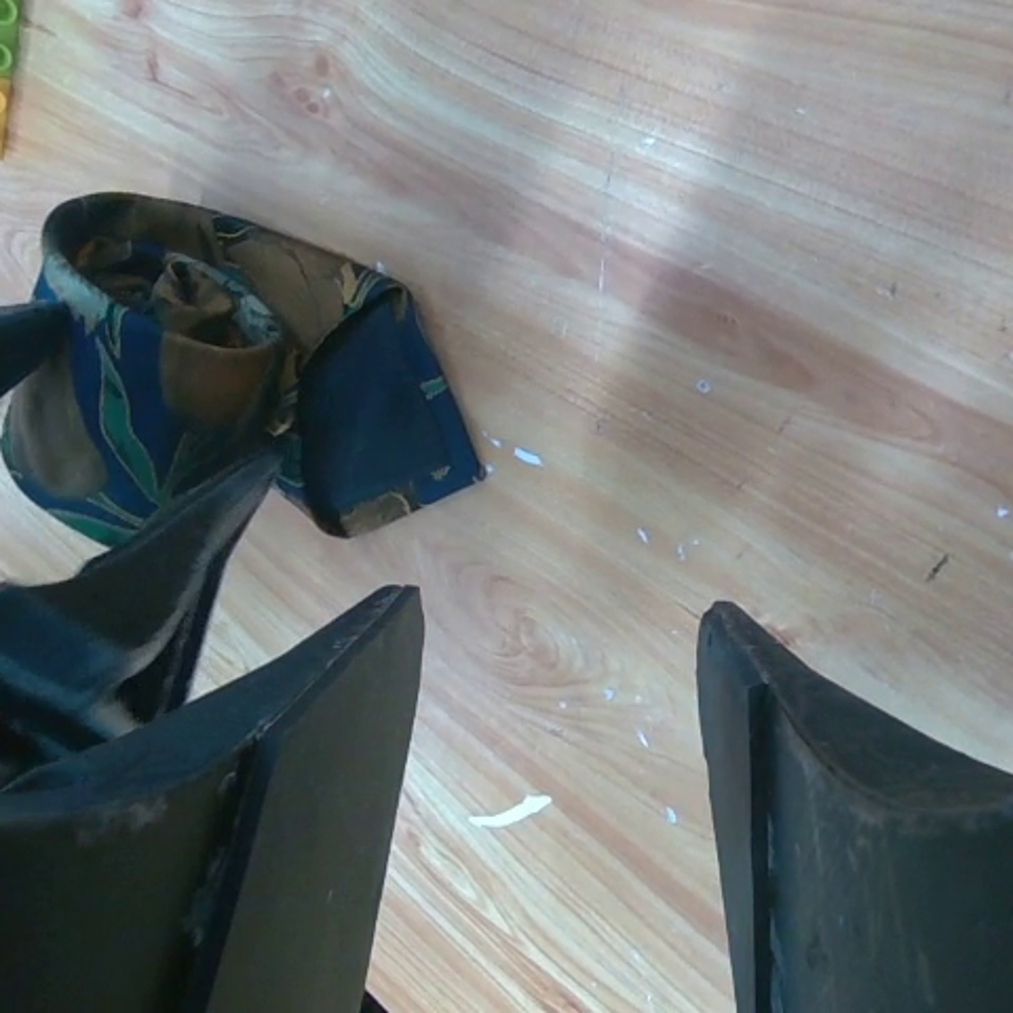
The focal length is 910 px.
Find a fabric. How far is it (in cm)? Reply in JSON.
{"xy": [247, 342], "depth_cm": 24.7}
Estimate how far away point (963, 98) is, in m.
0.170
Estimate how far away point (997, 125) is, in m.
0.168
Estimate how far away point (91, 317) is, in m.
0.225
